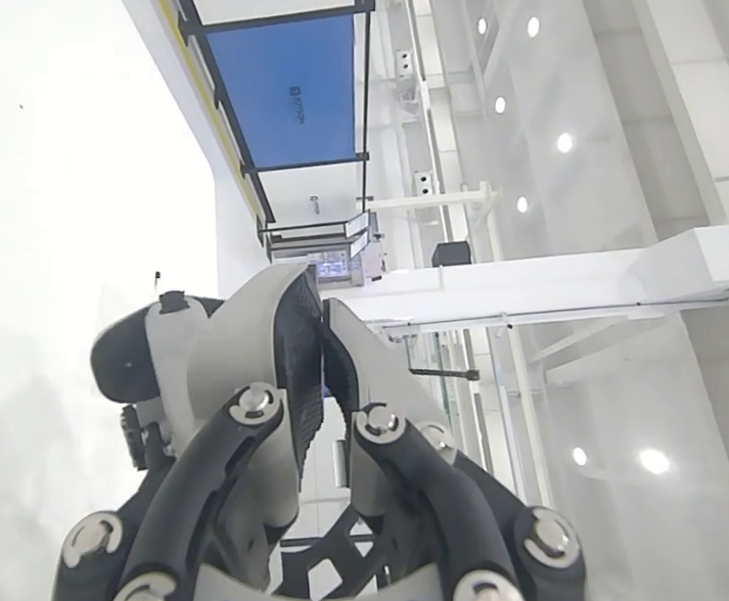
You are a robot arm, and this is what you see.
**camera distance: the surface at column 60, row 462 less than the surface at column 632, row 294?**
Yes

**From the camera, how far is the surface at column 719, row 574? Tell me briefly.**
Around 3.40 meters.

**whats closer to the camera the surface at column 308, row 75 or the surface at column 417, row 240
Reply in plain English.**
The surface at column 308, row 75, by the look of it.

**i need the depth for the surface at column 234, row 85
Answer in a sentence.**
I'd estimate 2.82 meters.

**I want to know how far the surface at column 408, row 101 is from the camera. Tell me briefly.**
Maybe 5.89 meters.

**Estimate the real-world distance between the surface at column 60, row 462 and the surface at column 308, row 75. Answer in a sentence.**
The distance is about 2.94 meters.

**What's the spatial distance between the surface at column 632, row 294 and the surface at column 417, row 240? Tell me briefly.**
Around 2.68 meters.

